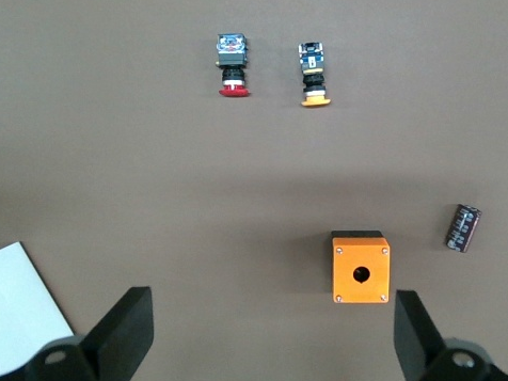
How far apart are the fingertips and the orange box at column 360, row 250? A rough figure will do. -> 38 cm
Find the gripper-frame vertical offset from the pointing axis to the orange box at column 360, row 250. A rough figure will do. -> down: 11 cm
